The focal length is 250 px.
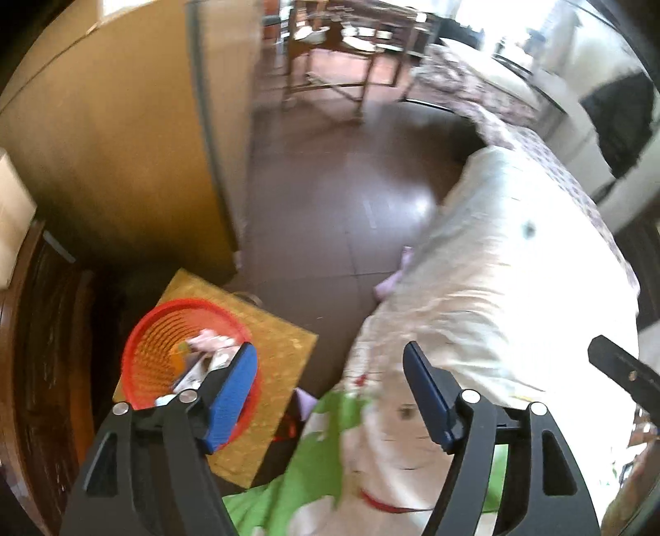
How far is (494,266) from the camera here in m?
0.21

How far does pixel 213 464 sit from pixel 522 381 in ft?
1.71

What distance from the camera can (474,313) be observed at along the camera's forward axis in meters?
0.19

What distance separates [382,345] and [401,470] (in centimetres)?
24.4

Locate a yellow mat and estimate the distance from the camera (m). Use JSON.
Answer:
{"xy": [285, 342], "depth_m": 0.496}

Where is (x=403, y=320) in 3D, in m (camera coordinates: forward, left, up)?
(0.354, -0.105, -0.059)

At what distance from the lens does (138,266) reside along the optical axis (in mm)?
584

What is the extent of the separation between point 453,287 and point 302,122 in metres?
1.22

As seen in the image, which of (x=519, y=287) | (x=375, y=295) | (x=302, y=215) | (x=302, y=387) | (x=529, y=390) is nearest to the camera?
(x=529, y=390)

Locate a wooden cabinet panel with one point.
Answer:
(103, 157)

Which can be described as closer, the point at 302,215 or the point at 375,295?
the point at 375,295

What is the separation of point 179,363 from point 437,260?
0.46 meters

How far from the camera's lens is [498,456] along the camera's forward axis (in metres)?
0.11

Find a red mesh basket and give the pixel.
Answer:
(157, 342)

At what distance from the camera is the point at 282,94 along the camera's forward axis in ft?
4.07

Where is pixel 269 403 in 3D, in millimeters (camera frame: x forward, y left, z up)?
(436, 117, -237)

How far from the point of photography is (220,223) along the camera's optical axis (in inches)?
20.52

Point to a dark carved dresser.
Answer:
(37, 371)

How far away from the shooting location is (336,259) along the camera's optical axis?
2.596 ft

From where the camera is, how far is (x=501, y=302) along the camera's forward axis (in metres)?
0.19

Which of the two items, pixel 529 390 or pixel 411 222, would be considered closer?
pixel 529 390
